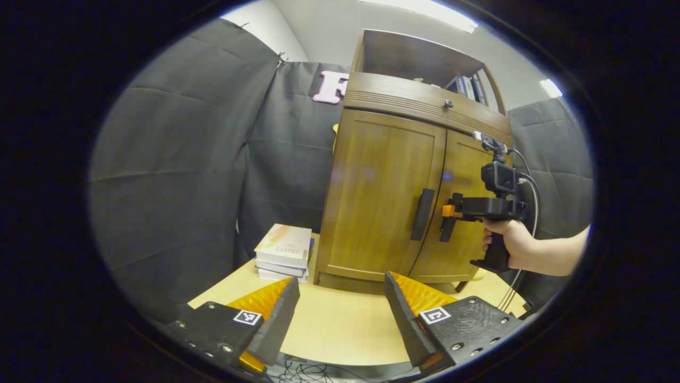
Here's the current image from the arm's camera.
How far are point [322, 180] and the shoe cabinet near [404, 175] from each other?
56 centimeters

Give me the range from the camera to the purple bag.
I'd need a view that shows the purple bag, and this one doesn't.

